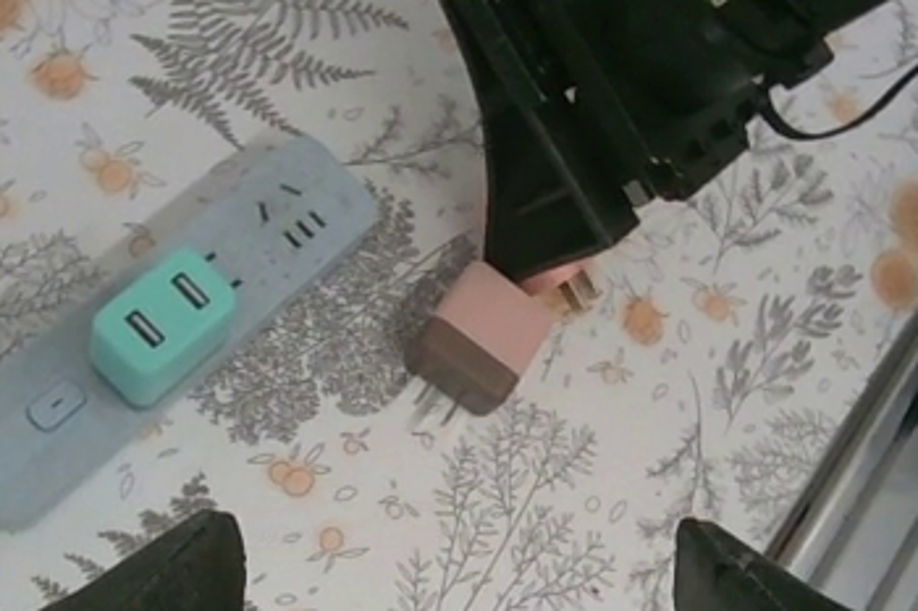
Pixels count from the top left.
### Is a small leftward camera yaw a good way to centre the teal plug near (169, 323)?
yes

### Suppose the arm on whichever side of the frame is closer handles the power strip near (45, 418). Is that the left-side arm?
yes

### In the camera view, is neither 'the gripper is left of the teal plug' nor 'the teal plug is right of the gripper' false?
no

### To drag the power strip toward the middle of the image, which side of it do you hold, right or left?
right

